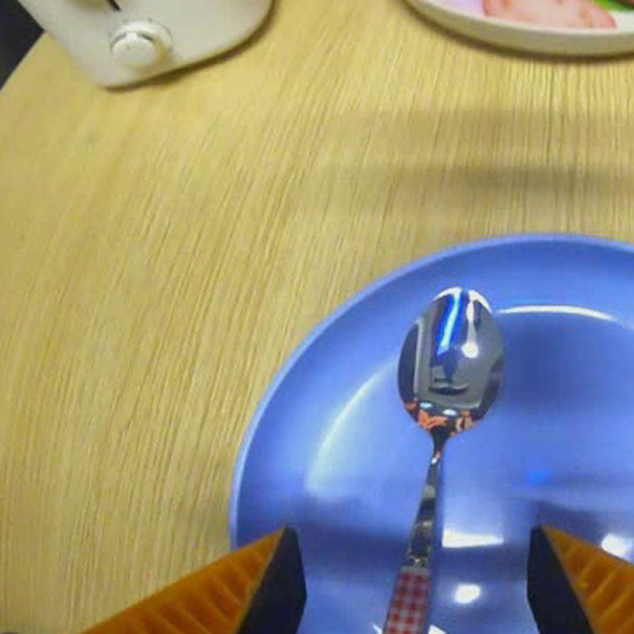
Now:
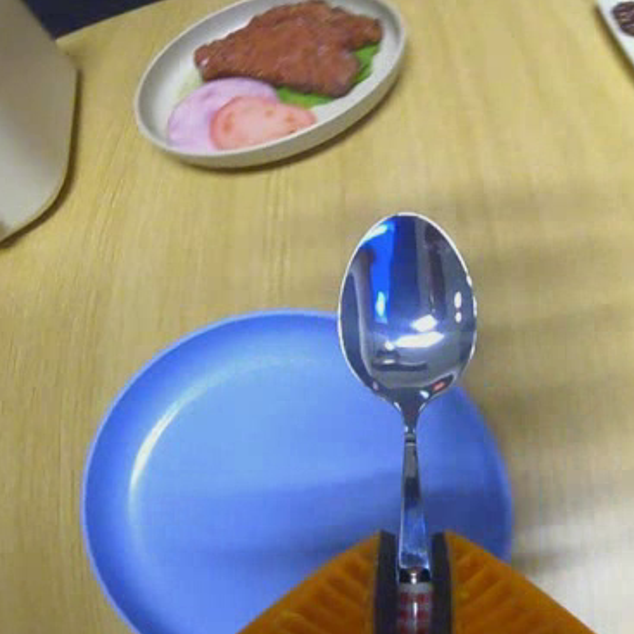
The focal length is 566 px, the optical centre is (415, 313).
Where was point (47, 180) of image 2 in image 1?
[241, 14]
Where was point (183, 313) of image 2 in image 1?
[423, 209]
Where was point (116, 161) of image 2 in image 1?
[336, 11]
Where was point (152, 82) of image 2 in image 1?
out of view
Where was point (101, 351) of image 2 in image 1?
[285, 235]
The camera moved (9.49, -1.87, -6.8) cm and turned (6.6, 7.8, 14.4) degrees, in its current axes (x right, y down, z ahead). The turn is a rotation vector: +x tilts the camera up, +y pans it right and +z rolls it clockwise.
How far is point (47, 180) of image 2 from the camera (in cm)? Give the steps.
Match in image 1: (241, 14)
Lens distortion: too large to triangulate
Estimated depth ≈ 34.3 cm
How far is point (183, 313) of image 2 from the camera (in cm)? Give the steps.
Match in image 1: (423, 209)
Lens distortion: too large to triangulate
Estimated depth ≈ 30.8 cm
